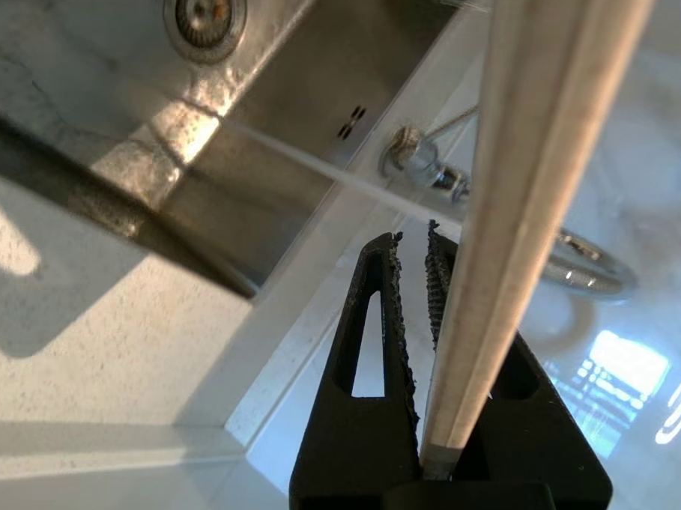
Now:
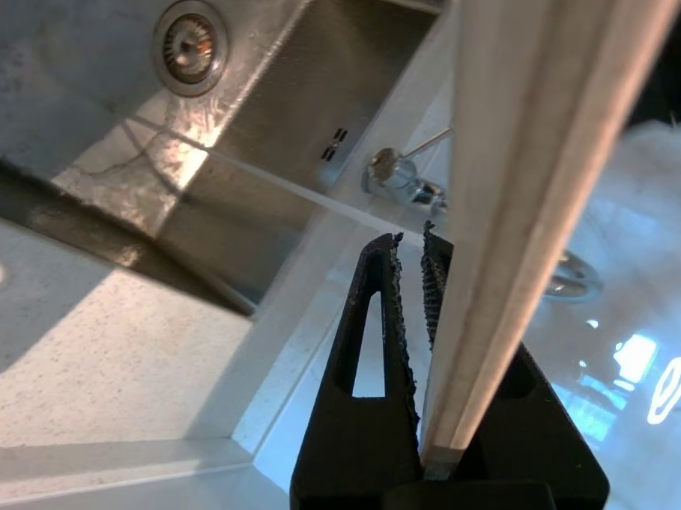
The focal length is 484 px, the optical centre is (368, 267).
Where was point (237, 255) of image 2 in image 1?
[241, 234]
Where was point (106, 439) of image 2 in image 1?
[84, 419]
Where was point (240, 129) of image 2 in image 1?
[254, 101]
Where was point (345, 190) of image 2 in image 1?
[361, 172]
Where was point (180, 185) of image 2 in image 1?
[188, 158]
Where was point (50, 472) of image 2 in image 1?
[16, 450]
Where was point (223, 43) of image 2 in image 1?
[241, 8]
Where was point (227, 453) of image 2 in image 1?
[218, 443]
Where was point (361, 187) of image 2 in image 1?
[377, 170]
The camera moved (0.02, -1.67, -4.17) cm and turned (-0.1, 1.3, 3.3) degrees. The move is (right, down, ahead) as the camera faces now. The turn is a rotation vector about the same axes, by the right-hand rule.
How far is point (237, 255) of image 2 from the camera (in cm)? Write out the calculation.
Match in image 1: (241, 234)
Lens distortion: small
Without the rotation = (241, 234) rotated by (0.1, -1.3, -3.3) degrees = (227, 241)
Shift in y = 241 - 255 = -14 px
Pixels from centre = 241 - 267 = -26 px
Depth = (focal length * move down - pixels from centre * move ahead) / shift = (484 * (-1.67) - (-26) * (-4.17)) / (-14) = (-808.28 - 108.42) / (-14) = -916.7 / (-14) = 65.5 cm
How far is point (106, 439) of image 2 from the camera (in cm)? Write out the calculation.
Match in image 1: (84, 419)
Lens distortion: small
Without the rotation = (84, 419) rotated by (0.1, -1.3, -3.3) degrees = (79, 437)
Shift in x = 79 - 106 = -27 px
Pixels from centre = 79 - 368 = -289 px
Depth = (focal length * move right - pixels from centre * move ahead) / shift = (484 * 0.02 - (-289) * (-4.17)) / (-27) = (9.68 - 1205.13) / (-27) = -1195.45 / (-27) = 44.3 cm
